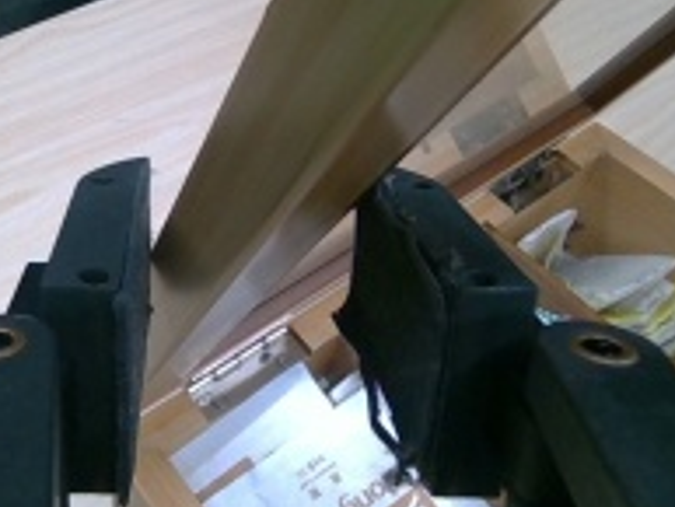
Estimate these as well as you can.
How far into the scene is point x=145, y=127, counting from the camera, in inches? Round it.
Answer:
15 inches
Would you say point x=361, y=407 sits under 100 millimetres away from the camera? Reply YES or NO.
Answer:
NO
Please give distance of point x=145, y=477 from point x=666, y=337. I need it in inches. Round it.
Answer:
8 inches
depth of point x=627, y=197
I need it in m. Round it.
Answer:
0.31 metres
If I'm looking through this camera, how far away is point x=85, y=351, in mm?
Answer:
76 millimetres
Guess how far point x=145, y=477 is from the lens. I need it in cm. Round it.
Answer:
20 centimetres
